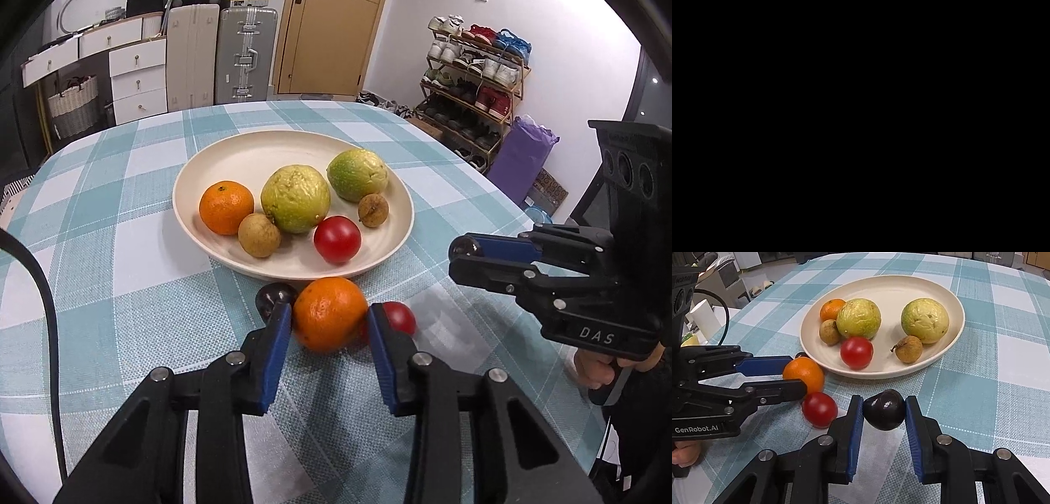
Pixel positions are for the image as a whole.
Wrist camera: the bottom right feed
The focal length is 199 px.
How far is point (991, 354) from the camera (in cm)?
20.9
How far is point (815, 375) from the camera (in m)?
0.175
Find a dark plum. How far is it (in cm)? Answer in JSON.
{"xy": [884, 409], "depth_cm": 11.4}
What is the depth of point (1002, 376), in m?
0.185
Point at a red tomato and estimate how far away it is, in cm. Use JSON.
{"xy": [819, 409], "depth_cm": 15.6}
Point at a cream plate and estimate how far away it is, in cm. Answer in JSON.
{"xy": [952, 305], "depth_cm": 24.8}
